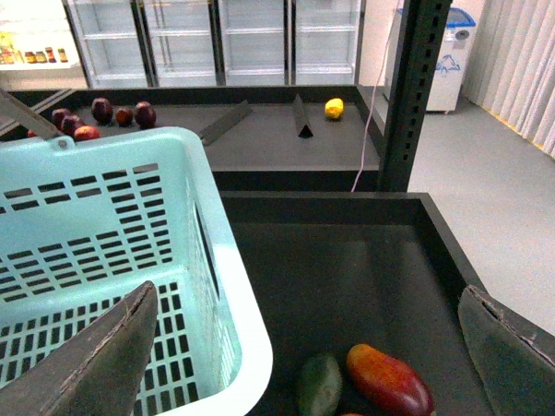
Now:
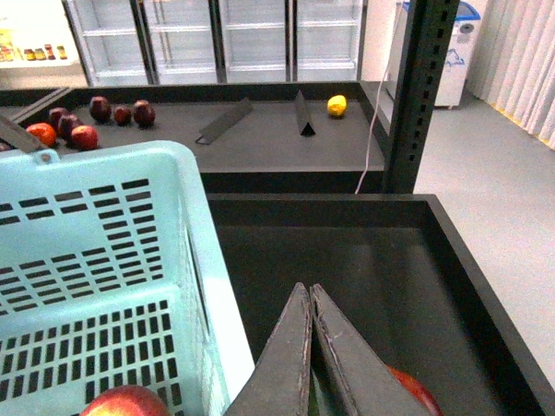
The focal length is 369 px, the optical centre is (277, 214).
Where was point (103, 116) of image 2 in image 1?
[105, 117]
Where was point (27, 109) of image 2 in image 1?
[30, 109]
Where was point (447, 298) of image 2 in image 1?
[439, 291]
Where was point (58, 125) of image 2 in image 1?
[61, 126]
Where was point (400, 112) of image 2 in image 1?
[394, 113]
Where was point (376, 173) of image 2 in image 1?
[371, 173]
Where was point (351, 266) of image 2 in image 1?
[347, 261]
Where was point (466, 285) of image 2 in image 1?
[457, 278]
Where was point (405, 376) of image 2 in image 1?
[396, 362]
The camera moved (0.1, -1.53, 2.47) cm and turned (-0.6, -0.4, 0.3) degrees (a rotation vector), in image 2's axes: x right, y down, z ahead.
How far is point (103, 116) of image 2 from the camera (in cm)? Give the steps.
In image 1: (105, 117)
Lens distortion: small
Without the rotation = (105, 117) rotated by (0.6, 0.4, -0.3) degrees = (107, 114)
Shift in x = 107 − 103 = 4 px, too small to triangulate
Depth ≈ 134.3 cm
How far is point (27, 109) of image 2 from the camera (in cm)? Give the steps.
In image 1: (30, 109)
Lens distortion: small
Without the rotation = (30, 109) rotated by (0.6, 0.4, -0.3) degrees = (32, 107)
Shift in x = 32 − 27 = 5 px, too small to triangulate
Depth ≈ 128.0 cm
